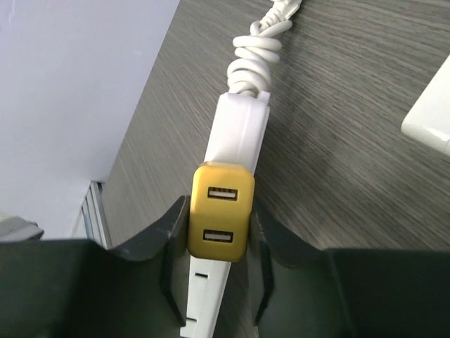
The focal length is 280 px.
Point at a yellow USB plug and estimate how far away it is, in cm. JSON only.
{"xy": [223, 186], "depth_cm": 11.5}
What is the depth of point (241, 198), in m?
0.115
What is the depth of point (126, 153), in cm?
43.9
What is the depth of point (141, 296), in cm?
6.1
